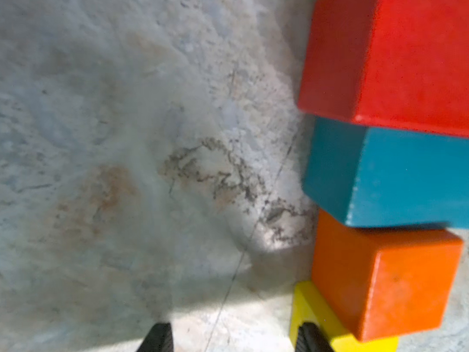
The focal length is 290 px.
Q: how far left right up down to get on the red block @ (435, 55)
Report lengths in cm. Leave out the unit. Use signs: + is left and up.
A: -4.4, 8.1
Q: What's the camera's distance to the teal block @ (386, 178)? Report lengths in cm. Leave out the unit.
A: 7.4
Q: Find the gripper-frame vertical offset from the pointing axis to the orange block @ (383, 273). Report lengths in cm. Leave out the unit. Count up as positive.
A: 3.1
Q: Which horizontal and vertical shift centers the end effector on the teal block @ (386, 178)? Report lengths in cm. Leave out the unit. Use signs: + is left and up.
A: -3.9, 5.3
